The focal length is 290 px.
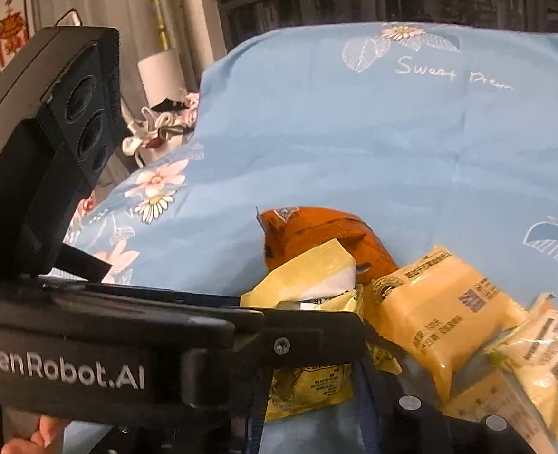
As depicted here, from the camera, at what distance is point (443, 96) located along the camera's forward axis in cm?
33.5

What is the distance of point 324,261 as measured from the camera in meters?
0.11

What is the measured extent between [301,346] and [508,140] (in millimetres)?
392

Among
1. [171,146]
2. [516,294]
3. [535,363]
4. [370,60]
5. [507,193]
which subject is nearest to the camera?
[535,363]

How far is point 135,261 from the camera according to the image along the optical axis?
26.2cm

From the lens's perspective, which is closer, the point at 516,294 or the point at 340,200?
the point at 516,294

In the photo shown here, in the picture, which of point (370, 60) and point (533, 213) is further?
point (370, 60)

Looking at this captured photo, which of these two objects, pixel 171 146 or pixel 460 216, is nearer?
pixel 460 216

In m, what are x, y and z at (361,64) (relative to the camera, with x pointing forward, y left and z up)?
(0.395, -0.118, 0.259)

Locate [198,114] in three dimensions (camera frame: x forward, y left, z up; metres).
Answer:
(0.559, 0.167, 0.233)

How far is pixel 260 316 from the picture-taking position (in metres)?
0.07

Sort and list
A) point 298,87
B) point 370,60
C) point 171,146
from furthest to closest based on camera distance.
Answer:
point 171,146 → point 298,87 → point 370,60

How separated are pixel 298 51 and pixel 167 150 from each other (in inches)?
12.91

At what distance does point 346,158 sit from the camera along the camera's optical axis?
33.9cm

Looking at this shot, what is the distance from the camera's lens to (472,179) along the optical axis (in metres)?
0.27

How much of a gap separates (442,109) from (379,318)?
338 mm

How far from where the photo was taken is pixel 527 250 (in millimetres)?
176

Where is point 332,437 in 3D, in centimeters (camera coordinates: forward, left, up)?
(11.1, -2.4, -9.8)

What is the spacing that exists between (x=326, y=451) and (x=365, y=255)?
0.11m

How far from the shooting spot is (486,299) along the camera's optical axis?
126mm

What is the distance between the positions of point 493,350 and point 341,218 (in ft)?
0.39

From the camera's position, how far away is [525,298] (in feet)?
0.47

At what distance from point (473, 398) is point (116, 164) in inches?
58.54
